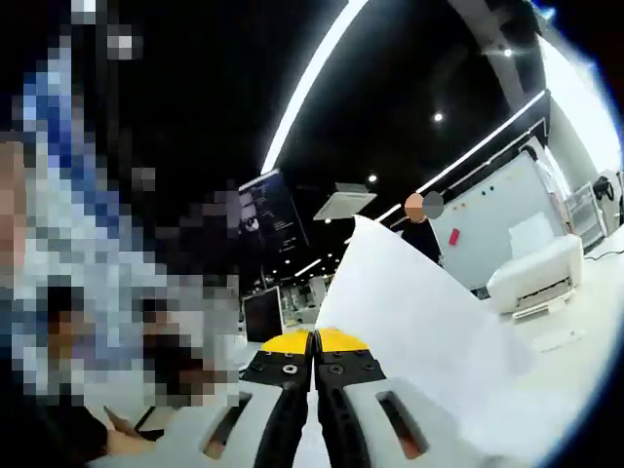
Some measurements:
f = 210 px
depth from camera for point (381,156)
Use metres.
2.93
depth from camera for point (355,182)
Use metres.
3.46
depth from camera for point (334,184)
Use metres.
3.24
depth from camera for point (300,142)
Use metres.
2.43
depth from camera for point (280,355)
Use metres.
0.08
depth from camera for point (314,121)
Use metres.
2.16
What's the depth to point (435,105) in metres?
2.00
